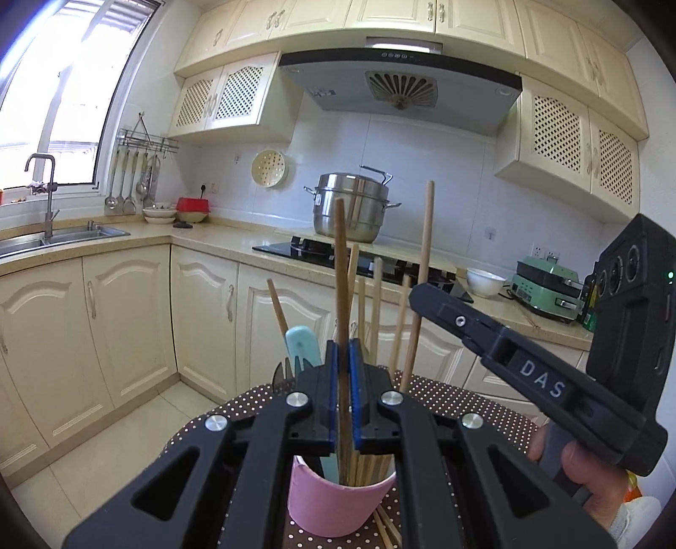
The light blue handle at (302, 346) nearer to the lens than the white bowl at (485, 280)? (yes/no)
yes
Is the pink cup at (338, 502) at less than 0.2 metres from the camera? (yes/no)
yes
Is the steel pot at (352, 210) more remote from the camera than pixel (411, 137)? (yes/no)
no
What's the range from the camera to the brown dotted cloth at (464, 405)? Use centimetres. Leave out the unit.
35.6
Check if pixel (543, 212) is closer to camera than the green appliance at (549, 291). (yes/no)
no
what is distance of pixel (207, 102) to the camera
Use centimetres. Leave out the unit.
100.0
